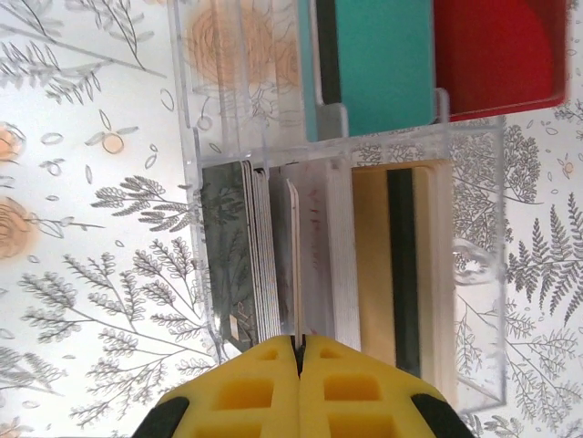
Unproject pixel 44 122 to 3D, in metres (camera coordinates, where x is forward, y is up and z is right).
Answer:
(0.162, 0.044, -0.115)

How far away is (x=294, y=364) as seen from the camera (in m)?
0.075

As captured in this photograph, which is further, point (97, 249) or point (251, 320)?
point (97, 249)

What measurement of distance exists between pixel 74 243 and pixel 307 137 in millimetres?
122

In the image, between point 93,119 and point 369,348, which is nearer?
point 369,348

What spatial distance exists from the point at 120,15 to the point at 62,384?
0.594 feet

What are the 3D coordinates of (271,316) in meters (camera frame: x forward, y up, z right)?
(0.143, -0.039, -0.009)

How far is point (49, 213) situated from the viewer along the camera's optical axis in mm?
166

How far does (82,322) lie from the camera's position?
17.4 centimetres

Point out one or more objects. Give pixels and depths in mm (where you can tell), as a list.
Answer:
- pale card (296, 255)
- teal card (383, 65): 123 mm
- red card (496, 55): 108 mm
- clear tray (474, 274)

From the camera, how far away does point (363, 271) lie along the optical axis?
134 millimetres

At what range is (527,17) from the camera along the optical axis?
0.103 m

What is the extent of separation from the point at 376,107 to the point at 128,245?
13.4 centimetres

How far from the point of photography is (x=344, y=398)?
0.072 metres

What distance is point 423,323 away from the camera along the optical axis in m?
0.119

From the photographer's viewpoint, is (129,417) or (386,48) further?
(129,417)

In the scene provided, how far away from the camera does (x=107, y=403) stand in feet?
0.592

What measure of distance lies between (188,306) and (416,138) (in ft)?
0.546
